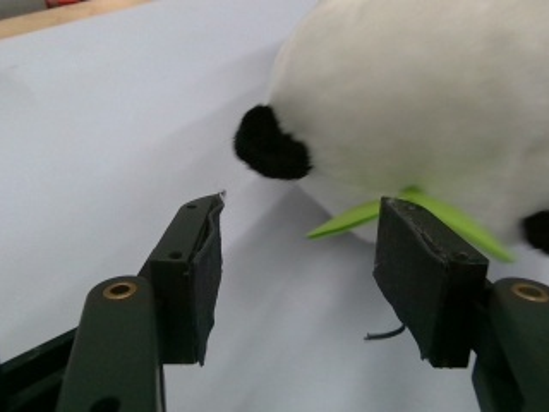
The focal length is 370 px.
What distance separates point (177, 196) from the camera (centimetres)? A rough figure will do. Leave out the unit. 19
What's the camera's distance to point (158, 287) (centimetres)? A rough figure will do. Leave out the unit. 7
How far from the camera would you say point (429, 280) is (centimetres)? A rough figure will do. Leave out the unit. 8
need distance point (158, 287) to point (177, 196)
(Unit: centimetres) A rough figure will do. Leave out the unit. 13
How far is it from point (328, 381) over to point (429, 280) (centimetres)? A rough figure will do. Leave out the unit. 9
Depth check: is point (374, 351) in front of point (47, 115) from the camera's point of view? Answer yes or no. Yes
